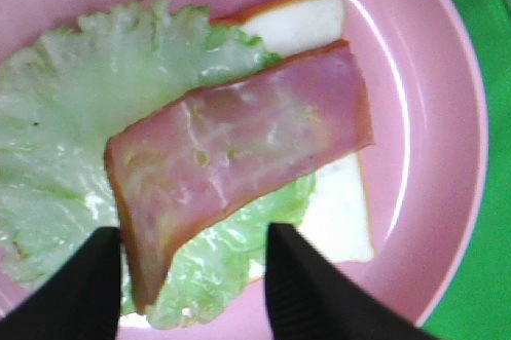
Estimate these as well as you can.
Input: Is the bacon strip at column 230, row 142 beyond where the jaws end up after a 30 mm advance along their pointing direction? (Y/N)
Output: Y.
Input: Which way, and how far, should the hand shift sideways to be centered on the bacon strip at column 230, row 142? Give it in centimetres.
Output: Right 1.4 cm.
